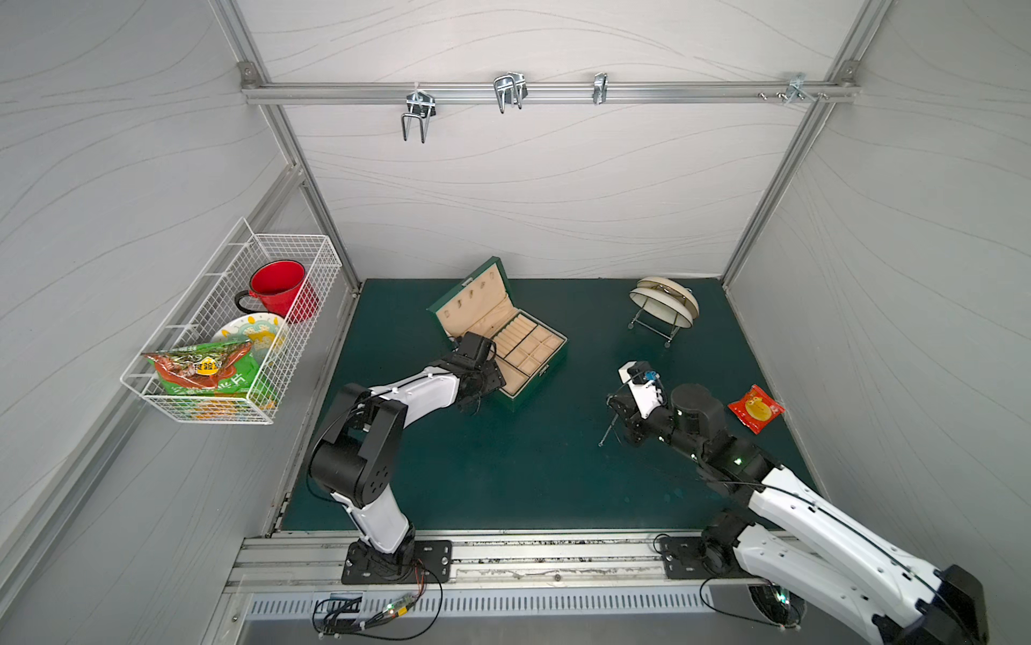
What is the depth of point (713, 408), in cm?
56.4
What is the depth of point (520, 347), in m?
1.017
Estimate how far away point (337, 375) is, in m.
1.028
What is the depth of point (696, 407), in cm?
56.8
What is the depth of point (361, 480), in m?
0.467
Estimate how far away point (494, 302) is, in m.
1.053
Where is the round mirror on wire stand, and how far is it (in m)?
(667, 307), 0.944 m
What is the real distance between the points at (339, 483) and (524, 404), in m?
0.544
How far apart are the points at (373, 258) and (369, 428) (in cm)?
77.7
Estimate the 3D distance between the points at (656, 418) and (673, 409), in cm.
7.3
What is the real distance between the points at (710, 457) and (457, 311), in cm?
61.9
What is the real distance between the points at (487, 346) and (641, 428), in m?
0.329
